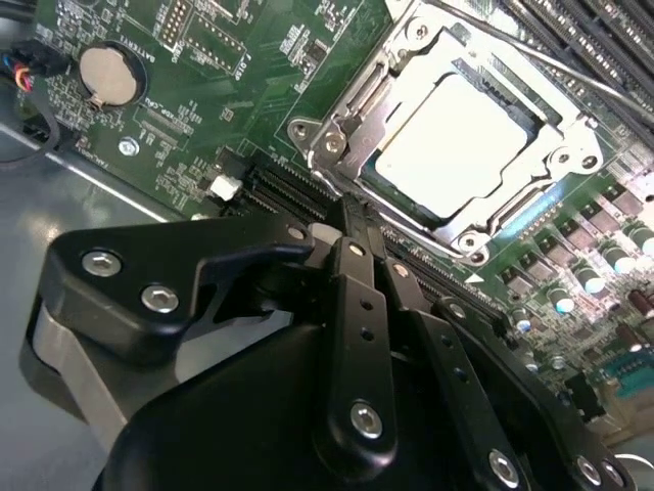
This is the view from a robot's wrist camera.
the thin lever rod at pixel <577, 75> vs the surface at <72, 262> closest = The surface at <72, 262>
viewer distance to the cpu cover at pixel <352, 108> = 14.1 cm
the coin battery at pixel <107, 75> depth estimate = 14.1 cm
